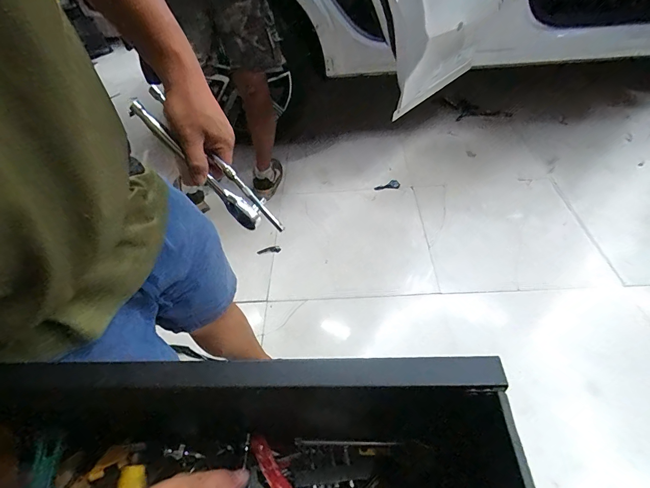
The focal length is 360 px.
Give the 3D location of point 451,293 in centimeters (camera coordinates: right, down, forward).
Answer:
(43.7, 17.0, 126.3)

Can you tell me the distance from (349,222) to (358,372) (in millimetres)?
1411

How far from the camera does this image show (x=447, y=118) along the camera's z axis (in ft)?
6.344

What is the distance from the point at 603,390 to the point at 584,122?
1203 mm

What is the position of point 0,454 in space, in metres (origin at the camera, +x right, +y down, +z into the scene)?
(-0.336, 0.218, 0.378)

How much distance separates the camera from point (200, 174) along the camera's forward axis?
43.0 centimetres

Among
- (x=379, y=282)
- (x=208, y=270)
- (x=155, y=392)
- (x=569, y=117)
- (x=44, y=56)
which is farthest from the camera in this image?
(x=569, y=117)

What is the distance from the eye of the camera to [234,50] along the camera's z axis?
51.04 inches

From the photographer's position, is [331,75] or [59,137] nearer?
[59,137]

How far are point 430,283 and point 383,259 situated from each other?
23.0 cm

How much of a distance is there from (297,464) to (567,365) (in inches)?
42.51

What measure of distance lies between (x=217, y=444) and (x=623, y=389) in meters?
1.209

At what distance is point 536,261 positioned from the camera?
53.47 inches

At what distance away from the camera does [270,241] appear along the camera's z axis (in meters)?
1.504

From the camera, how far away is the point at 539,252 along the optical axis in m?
1.370

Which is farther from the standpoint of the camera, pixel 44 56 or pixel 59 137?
pixel 59 137

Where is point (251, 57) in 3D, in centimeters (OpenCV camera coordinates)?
(-26.3, -66.4, 130.2)

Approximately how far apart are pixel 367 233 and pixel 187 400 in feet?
4.082

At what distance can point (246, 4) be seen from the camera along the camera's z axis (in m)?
1.219

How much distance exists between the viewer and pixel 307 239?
63.30 inches

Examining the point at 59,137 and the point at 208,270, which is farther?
the point at 208,270

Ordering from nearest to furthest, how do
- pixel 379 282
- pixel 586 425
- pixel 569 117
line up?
pixel 586 425 < pixel 379 282 < pixel 569 117

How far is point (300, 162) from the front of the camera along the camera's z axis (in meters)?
1.901
